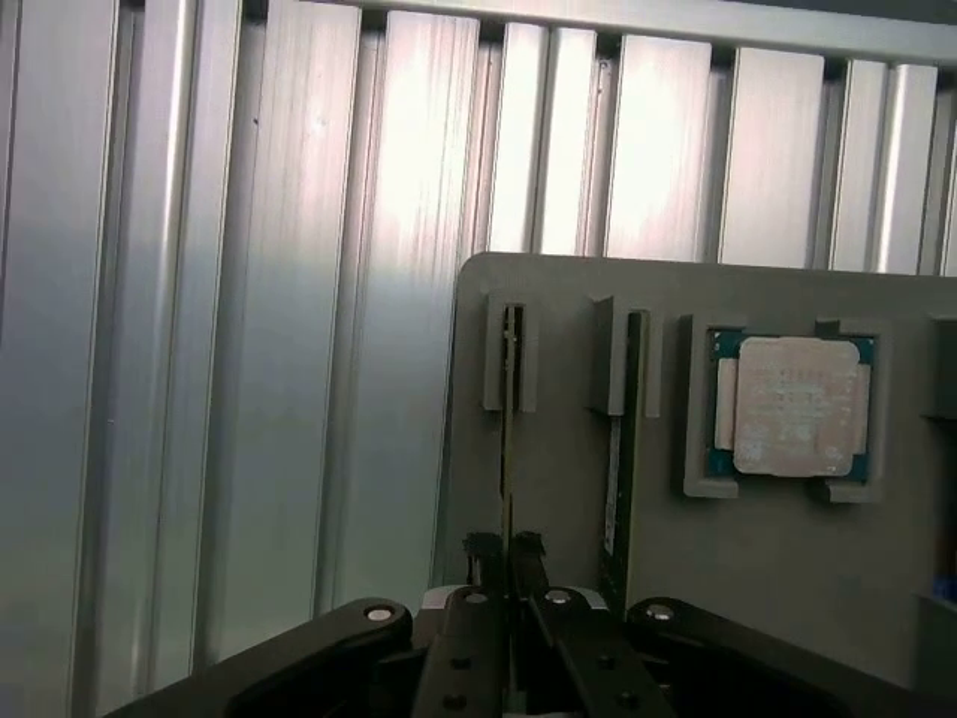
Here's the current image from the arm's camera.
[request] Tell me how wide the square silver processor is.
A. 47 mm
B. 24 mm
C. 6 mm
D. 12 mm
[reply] A
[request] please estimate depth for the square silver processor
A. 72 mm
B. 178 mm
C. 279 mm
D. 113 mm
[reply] B
